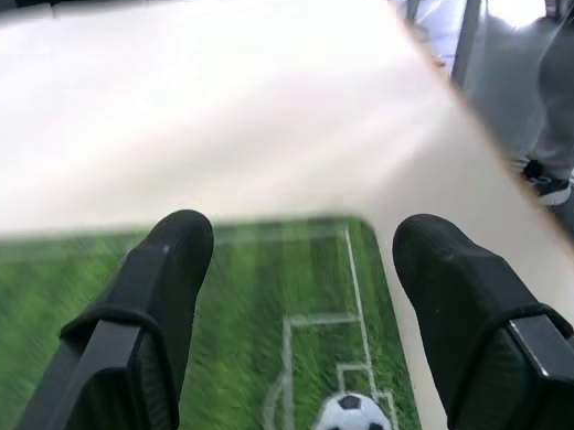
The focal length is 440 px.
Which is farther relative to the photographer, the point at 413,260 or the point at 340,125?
the point at 340,125

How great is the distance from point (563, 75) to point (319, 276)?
991mm

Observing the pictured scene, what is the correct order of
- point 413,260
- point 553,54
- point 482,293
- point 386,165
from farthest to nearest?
point 553,54
point 386,165
point 413,260
point 482,293

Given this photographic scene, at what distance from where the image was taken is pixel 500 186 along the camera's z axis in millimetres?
229

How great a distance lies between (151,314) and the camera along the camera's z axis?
65 millimetres

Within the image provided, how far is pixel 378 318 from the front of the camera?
0.587ft

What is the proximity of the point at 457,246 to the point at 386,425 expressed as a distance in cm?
8.7

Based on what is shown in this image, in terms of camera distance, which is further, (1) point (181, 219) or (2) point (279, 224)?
(2) point (279, 224)

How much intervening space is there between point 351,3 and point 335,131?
25.4 cm

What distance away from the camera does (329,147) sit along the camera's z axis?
0.905 feet

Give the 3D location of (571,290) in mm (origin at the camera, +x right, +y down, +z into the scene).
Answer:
(115, 31, 178)

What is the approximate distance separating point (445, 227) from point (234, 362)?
0.111 meters

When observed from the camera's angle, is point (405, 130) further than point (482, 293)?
Yes

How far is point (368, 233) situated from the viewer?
21.5cm

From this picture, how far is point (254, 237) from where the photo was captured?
22.3 cm

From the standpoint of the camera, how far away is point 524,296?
0.069 metres

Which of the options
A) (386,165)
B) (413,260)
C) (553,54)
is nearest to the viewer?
(413,260)

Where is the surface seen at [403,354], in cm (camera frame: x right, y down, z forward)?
(4.4, 5.3, 16.6)

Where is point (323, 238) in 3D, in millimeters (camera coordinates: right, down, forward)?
(18, 12, 217)

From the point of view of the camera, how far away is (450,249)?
83 mm

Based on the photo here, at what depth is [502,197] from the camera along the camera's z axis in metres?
0.224

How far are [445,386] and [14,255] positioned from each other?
0.247m

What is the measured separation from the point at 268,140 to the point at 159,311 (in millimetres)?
233
